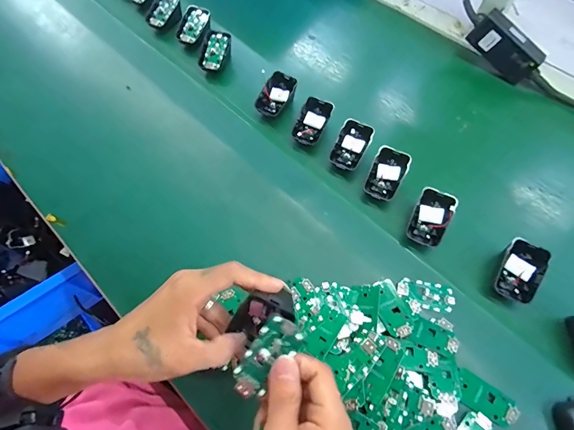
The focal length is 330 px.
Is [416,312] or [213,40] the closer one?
[416,312]

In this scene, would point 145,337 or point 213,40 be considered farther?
point 213,40

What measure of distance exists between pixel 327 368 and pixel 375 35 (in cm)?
79.5

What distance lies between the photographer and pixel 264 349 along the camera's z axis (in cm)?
25.7

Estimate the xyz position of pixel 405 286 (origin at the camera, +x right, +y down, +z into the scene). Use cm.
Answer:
(13.7, 8.4, 38.7)

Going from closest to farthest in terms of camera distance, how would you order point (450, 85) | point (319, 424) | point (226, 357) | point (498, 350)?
1. point (319, 424)
2. point (226, 357)
3. point (498, 350)
4. point (450, 85)

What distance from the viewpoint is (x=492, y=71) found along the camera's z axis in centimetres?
59.0

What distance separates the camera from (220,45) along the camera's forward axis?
1.820 feet

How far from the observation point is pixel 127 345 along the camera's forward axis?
0.801ft

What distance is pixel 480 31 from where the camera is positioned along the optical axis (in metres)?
0.536

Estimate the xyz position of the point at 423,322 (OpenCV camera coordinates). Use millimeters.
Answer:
(151, 119, 368)

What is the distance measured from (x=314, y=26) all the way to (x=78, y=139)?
0.616 metres

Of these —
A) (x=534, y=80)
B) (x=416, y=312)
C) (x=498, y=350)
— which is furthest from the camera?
(x=534, y=80)

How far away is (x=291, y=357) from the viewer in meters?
0.252

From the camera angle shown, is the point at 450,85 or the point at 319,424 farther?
the point at 450,85

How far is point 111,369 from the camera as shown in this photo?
242 millimetres

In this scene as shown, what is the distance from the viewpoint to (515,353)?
446 mm

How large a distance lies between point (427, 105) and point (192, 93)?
46.5 cm

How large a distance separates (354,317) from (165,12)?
2.021 ft

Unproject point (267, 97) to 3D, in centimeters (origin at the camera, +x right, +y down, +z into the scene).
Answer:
(-3.0, -18.2, 51.5)

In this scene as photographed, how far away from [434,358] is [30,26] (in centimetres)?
84.0

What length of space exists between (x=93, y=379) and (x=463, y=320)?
50.3 centimetres

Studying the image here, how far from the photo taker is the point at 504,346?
460 mm
